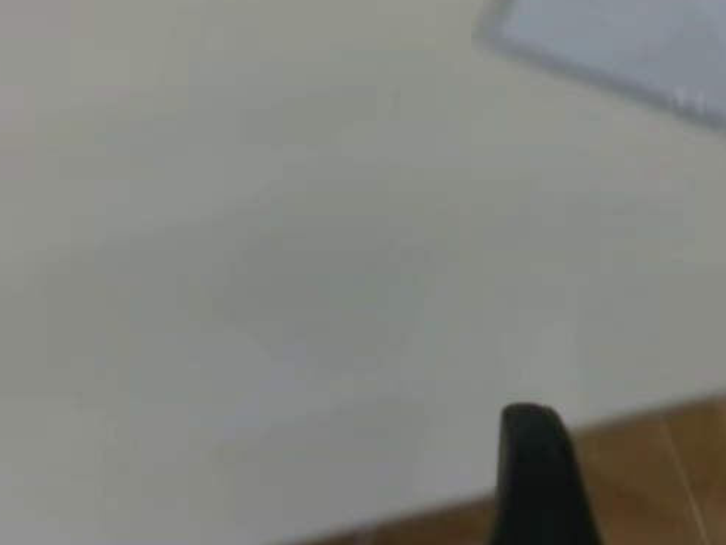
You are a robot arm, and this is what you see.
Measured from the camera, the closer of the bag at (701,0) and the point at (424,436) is the point at (424,436).
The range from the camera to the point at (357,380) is 19.7 inches.
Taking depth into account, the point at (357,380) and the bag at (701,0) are 12.9 inches apart.
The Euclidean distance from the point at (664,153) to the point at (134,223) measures 12.6 inches.
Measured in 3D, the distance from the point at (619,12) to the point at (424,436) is 11.8 inches.
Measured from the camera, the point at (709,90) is 21.9 inches away.
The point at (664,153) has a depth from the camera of 21.4 inches.
